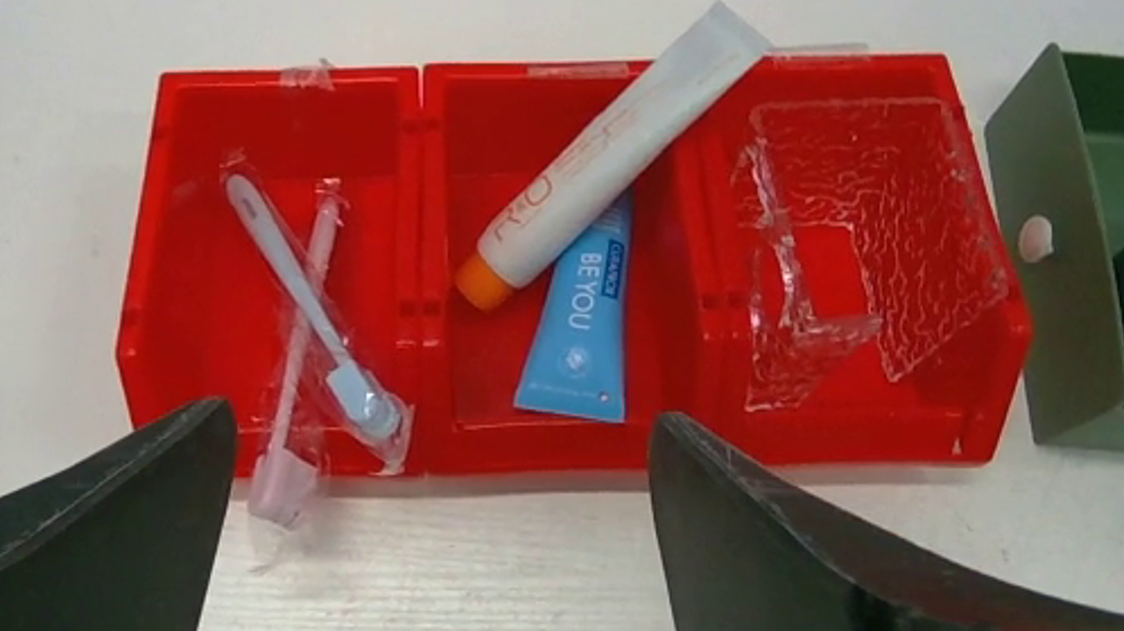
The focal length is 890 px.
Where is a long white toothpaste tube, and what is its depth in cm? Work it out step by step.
Location: (620, 145)
Edge pixels: (463, 296), (746, 23)
Apparent span = √((746 − 463)² + (296 − 23)²) = 393 px
Real span ≈ 17.0 cm
Distance = focal length × real span ÷ apparent span = 890 × 17.0 ÷ 393 = 38.5 cm
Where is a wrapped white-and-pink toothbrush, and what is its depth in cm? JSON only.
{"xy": [301, 320], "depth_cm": 39.7}
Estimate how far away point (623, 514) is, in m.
0.398
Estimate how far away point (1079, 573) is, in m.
0.382
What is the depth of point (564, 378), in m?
0.376
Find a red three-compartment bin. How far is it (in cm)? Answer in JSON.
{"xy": [159, 365], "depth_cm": 36.8}
